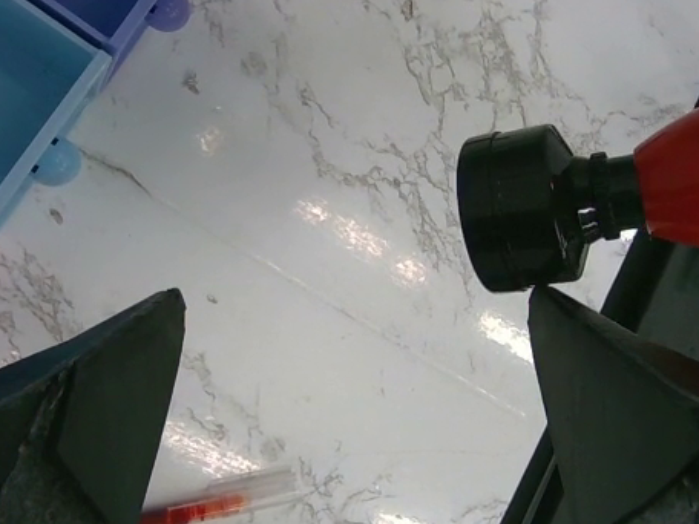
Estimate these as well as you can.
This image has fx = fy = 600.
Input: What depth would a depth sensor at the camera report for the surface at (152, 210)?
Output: Close to 27.8 centimetres.
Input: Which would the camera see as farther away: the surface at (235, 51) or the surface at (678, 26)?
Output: The surface at (678, 26) is deeper.
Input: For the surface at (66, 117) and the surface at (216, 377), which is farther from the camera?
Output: The more distant is the surface at (216, 377).
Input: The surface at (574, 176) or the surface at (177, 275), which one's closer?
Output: Pretty sure it's the surface at (574, 176).
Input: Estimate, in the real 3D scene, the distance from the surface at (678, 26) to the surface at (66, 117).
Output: I'd say 41.9 centimetres.
